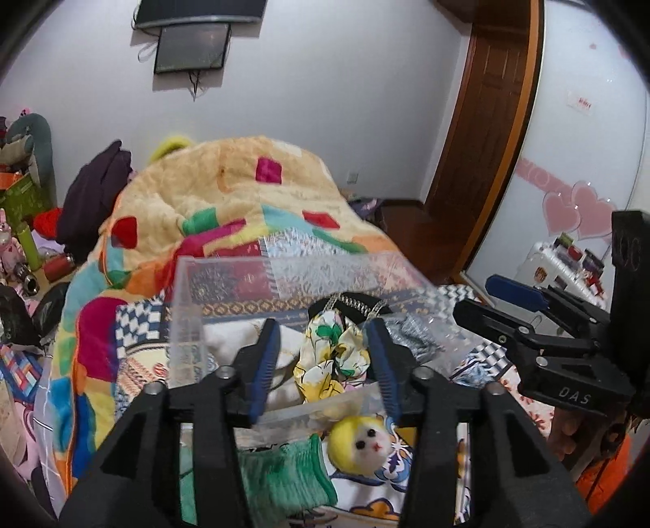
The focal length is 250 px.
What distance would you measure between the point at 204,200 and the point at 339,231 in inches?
14.57

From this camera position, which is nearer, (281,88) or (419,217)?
(281,88)

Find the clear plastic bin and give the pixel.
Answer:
(187, 309)

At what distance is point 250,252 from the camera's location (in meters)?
0.361

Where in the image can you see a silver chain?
[357, 305]

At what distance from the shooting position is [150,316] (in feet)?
0.740

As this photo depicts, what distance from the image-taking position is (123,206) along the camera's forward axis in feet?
1.634

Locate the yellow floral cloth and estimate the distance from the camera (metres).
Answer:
(331, 360), 0.176 metres

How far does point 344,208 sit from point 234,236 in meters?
0.445

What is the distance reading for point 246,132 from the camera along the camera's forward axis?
131.6 centimetres

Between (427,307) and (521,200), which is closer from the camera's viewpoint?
(427,307)

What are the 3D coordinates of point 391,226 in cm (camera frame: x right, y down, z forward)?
(50.8, -27.5, 188.4)

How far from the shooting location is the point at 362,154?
176.4 cm

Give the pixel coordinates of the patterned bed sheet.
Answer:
(402, 479)

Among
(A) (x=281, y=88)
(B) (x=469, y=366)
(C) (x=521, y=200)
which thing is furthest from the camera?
(A) (x=281, y=88)

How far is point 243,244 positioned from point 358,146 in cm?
161.8

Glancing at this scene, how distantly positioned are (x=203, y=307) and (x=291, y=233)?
7.38 inches

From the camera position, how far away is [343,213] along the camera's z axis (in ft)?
2.435

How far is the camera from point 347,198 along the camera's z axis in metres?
1.550

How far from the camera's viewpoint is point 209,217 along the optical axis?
0.532 metres

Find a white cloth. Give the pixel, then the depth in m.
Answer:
(240,337), 0.148 m

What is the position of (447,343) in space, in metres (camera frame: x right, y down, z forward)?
(0.113, 0.075, 0.202)
